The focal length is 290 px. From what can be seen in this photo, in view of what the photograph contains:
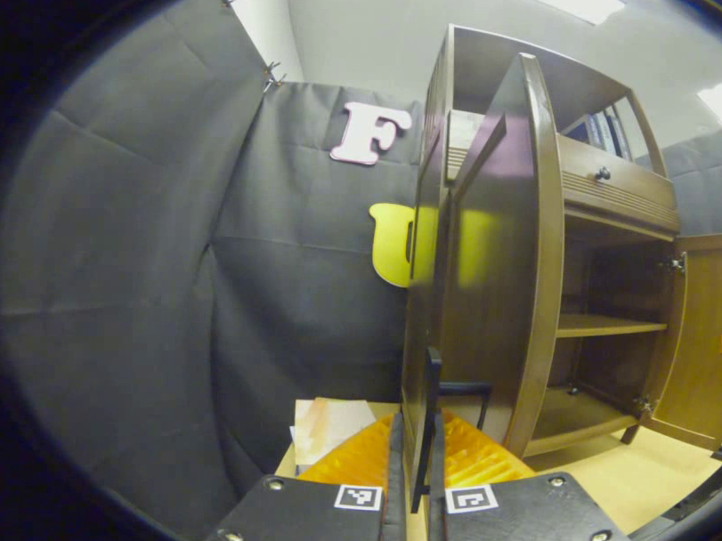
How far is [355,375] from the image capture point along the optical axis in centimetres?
88.9

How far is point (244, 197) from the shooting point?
3.042 ft

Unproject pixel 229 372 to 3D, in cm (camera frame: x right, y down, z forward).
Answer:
(-49.4, 40.3, 89.3)

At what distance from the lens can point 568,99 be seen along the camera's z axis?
1.778ft

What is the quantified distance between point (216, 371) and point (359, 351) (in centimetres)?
54.6

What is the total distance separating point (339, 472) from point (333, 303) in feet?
2.720

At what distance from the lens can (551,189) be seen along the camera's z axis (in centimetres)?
11.0

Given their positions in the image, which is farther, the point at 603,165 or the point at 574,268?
the point at 574,268

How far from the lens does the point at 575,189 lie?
36.7 cm

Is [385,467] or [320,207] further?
[320,207]

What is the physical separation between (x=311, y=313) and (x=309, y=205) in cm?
40.4

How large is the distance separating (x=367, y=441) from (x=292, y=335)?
846 millimetres

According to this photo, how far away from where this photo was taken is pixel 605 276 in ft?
2.106

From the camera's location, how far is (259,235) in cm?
92.2

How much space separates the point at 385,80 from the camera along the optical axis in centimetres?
111.9

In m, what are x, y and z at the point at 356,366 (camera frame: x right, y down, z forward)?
(-0.024, 0.356, 0.891)

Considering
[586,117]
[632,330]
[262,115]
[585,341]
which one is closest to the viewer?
[632,330]

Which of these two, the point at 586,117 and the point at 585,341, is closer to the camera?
the point at 586,117

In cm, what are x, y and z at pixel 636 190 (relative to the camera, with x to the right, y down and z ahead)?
(55.8, -20.2, 35.7)

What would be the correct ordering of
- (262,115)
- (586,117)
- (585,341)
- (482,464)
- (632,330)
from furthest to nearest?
(262,115) > (585,341) > (586,117) > (632,330) > (482,464)

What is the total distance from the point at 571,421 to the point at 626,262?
536 millimetres

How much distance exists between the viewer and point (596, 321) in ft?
1.571

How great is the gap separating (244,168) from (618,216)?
112.5 centimetres
